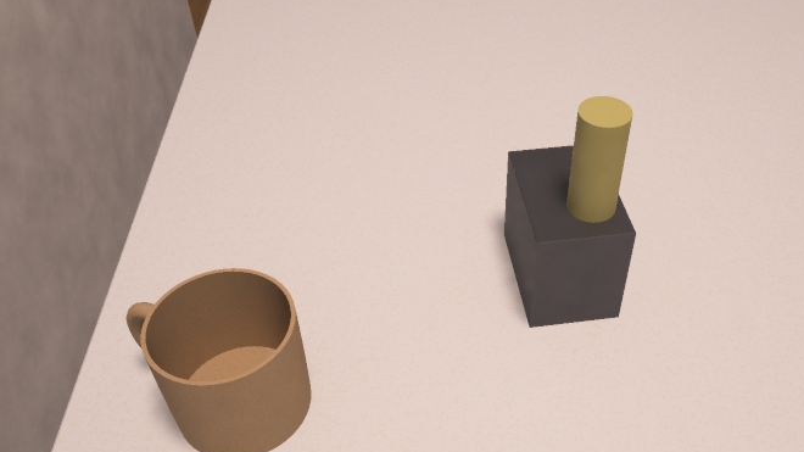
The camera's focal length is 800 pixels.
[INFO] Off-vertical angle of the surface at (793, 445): 90°
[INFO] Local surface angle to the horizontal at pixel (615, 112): 0°
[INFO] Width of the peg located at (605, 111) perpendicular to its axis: 3.0 cm
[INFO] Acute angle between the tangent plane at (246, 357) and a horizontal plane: 0°
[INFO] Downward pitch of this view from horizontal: 43°
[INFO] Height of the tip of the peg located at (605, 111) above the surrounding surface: 6.9 cm
